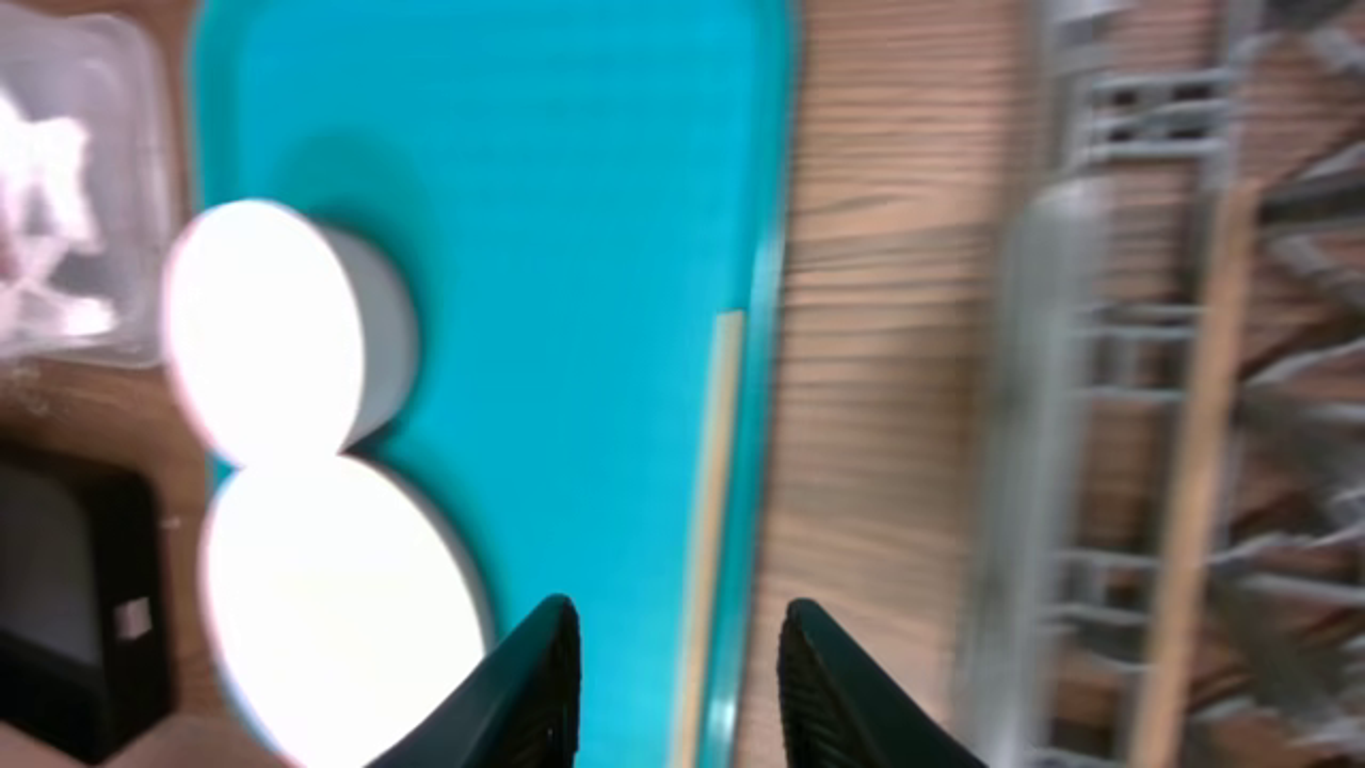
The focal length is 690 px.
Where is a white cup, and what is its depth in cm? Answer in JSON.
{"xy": [286, 308], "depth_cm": 30.7}
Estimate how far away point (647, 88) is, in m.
0.264
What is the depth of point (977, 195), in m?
0.227
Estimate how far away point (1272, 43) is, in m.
0.190
